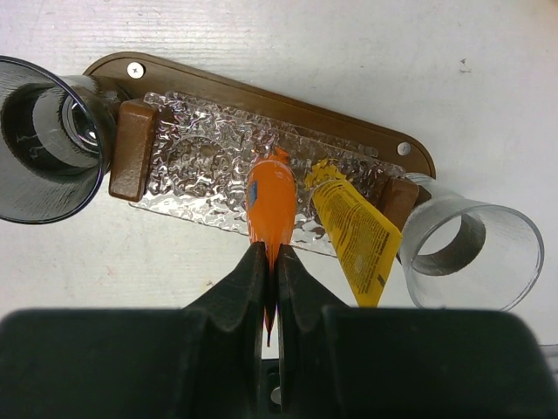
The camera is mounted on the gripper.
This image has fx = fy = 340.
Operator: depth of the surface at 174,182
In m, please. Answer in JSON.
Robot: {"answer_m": 0.219}
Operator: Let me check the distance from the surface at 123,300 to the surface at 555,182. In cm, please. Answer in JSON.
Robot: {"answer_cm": 45.9}
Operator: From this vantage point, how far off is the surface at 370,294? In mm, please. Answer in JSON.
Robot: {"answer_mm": 153}
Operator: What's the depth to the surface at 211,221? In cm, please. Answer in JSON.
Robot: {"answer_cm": 23.2}
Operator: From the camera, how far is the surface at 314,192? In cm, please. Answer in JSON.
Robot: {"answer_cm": 22.9}
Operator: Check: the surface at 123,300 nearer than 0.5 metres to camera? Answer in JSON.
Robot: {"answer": true}
